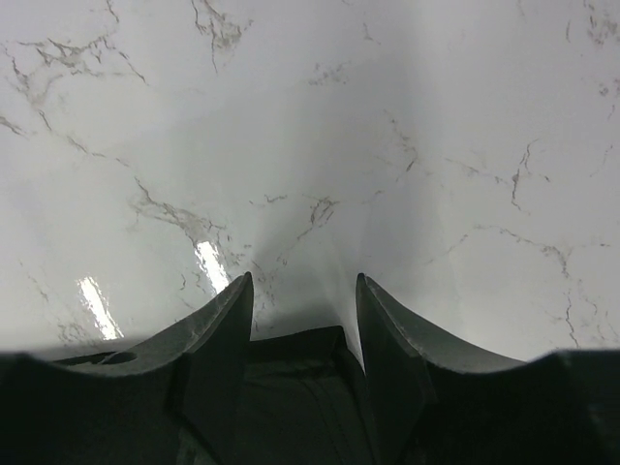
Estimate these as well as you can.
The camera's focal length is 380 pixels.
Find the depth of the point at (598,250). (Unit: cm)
About 14.0 centimeters.

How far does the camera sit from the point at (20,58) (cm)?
About 14.7 centimeters.

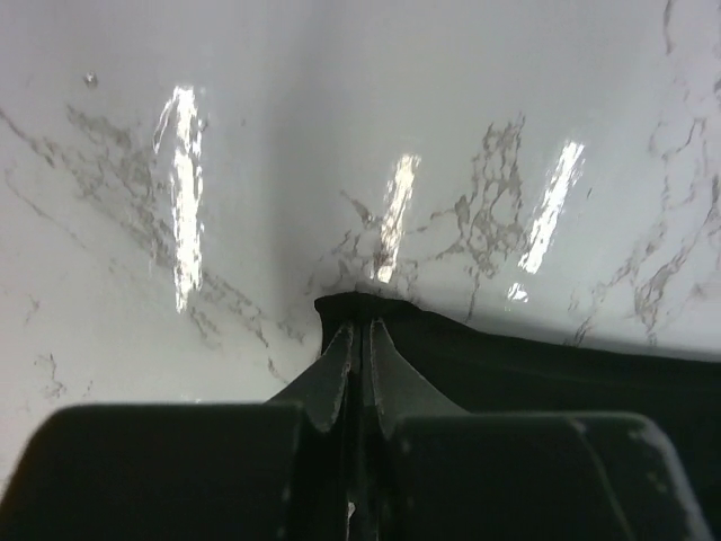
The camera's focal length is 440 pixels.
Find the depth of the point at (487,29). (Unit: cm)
About 11.5 centimeters.

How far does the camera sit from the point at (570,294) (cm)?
About 16.3 centimeters.

